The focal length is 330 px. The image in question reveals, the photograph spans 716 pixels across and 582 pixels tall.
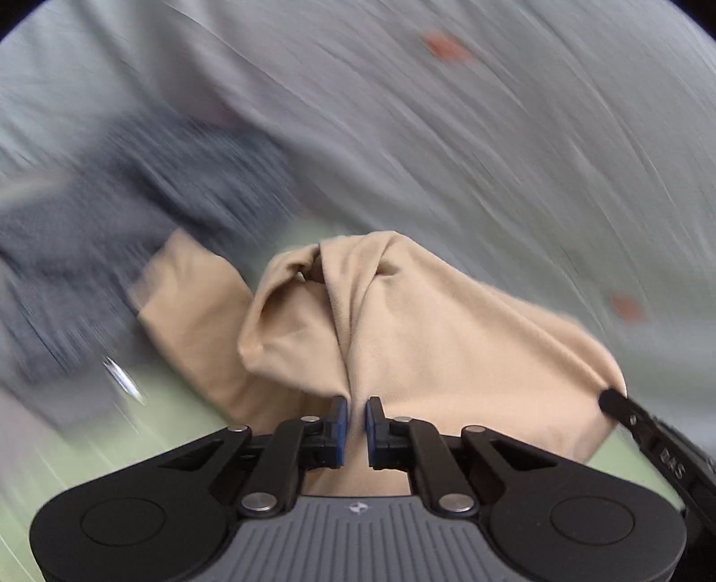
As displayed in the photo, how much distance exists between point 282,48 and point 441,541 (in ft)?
1.598

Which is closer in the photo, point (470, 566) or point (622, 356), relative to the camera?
point (470, 566)

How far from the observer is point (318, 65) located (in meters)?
0.338

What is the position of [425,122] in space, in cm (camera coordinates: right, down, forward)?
(8.8, -26.4, 37.8)

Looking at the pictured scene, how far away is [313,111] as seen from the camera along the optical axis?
381 millimetres

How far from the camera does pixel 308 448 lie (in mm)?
92

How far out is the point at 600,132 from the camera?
0.291m

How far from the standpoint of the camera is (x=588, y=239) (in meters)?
0.380

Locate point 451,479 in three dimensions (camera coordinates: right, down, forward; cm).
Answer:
(2.0, 3.5, 6.6)

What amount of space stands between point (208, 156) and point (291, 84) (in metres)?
0.153

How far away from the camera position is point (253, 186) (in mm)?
357

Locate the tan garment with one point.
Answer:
(402, 323)

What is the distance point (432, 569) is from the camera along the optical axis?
0.041 m

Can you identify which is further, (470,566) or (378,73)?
(378,73)

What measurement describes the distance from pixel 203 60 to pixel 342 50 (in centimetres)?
18.2

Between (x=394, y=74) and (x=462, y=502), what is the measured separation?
1.507ft

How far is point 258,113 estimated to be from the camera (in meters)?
0.372

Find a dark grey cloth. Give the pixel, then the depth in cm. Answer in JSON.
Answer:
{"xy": [134, 215], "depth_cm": 25.0}

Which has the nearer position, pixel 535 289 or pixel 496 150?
pixel 496 150
